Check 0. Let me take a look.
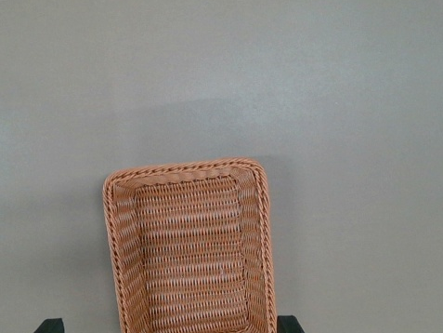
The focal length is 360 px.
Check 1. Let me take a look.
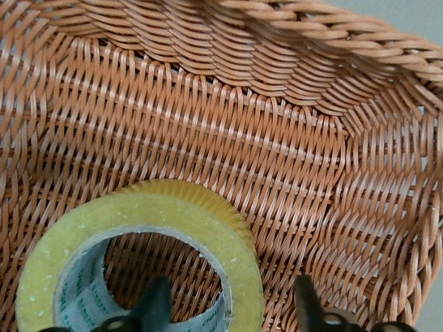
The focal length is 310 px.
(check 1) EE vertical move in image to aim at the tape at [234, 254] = up
